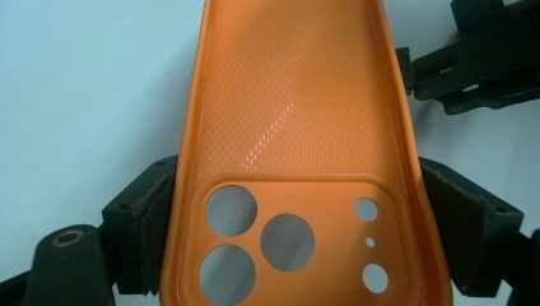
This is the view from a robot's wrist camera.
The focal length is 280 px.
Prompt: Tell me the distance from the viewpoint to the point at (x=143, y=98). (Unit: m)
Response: 0.175 m.

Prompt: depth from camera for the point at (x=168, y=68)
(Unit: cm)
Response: 18.4 cm.

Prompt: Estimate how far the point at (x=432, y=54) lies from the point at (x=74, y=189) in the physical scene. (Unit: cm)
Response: 20.1 cm.

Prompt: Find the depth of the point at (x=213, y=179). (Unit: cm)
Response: 8.5 cm.

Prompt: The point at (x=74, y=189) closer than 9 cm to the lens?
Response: No.

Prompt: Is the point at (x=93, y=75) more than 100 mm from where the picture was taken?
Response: Yes.

